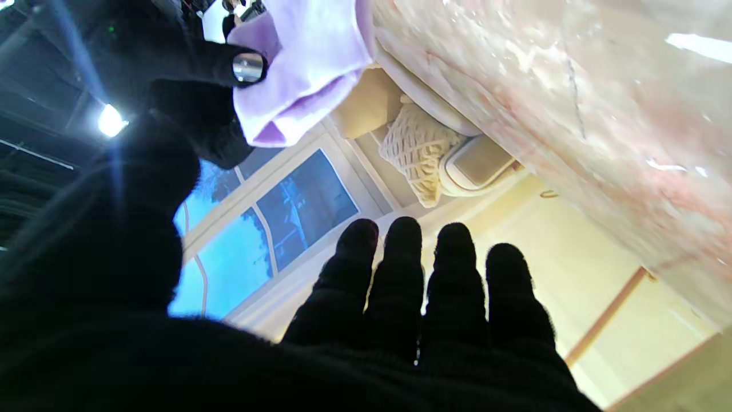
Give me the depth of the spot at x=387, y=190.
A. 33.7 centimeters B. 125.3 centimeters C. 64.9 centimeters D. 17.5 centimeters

C

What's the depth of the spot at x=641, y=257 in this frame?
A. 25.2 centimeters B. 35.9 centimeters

B

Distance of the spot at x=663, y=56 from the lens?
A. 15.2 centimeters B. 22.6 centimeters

A

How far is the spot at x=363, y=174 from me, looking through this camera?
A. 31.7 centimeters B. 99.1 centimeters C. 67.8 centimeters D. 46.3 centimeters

C

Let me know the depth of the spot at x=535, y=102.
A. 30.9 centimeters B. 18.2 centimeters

A

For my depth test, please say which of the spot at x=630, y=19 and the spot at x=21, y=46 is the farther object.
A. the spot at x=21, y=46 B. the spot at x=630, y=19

A

